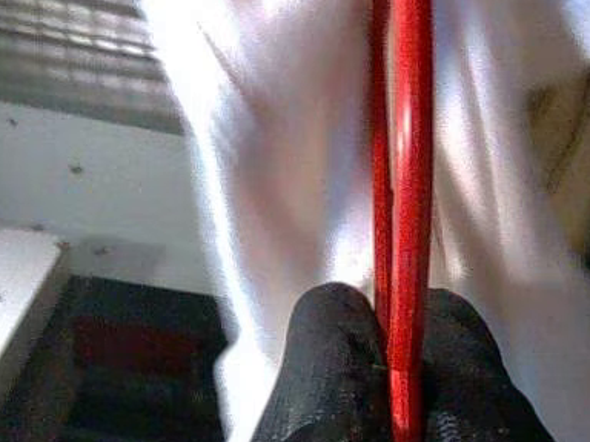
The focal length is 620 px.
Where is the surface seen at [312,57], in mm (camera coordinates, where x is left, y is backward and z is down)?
(-3, -96, -25)

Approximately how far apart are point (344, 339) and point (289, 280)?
0.046 metres

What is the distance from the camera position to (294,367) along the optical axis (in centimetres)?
6.8

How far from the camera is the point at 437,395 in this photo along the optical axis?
0.067 m

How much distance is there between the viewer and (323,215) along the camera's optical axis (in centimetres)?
11.1

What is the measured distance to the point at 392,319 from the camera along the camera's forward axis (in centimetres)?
6.9

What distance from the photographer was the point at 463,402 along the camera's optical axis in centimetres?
6.6

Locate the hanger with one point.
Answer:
(401, 128)

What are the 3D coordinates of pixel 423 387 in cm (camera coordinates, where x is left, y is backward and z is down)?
(-1.5, -6.8, 1.9)

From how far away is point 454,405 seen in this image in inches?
2.59

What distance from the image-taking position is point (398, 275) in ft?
0.211

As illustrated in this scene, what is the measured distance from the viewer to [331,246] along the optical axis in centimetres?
11.4
